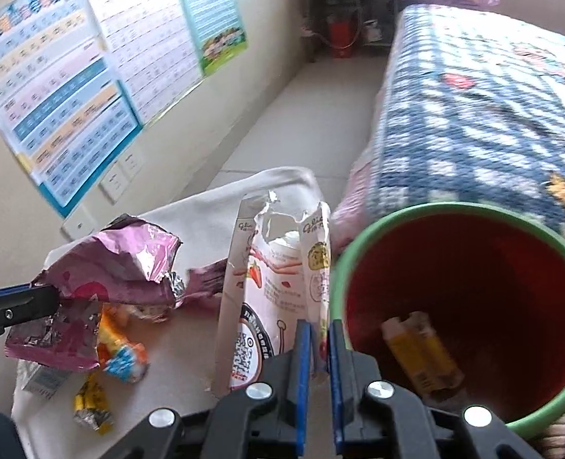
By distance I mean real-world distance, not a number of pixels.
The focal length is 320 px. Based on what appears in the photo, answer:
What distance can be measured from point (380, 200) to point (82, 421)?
1.487ft

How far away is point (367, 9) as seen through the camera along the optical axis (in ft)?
5.862

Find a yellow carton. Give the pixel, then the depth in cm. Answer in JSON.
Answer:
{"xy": [419, 356], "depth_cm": 33.5}

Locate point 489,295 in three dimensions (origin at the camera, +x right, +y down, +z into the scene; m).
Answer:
(0.248, 0.077, 0.314)

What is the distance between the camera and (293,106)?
1604 mm

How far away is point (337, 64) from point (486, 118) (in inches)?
70.30

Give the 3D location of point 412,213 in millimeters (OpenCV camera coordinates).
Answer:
(133, -18, 304)

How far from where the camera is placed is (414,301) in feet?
1.198

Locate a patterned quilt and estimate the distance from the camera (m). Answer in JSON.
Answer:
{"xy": [499, 99], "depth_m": 0.479}

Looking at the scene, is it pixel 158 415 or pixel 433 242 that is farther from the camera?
pixel 433 242

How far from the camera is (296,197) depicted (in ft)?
1.477

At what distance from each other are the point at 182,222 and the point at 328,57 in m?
2.069

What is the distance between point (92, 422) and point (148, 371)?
102 millimetres

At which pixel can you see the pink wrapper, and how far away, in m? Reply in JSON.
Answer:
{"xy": [116, 267], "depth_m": 0.160}

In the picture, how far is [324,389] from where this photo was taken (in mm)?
269

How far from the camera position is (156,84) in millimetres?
929

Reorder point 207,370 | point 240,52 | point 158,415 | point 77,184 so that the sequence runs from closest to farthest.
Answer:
point 158,415
point 207,370
point 77,184
point 240,52

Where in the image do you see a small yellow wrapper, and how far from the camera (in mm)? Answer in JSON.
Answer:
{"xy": [91, 402], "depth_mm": 276}

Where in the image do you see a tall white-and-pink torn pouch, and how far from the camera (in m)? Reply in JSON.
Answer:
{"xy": [269, 288], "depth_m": 0.138}

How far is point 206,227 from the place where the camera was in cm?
45.3

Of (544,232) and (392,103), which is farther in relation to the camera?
(392,103)

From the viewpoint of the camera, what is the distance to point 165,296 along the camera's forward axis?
0.512ft
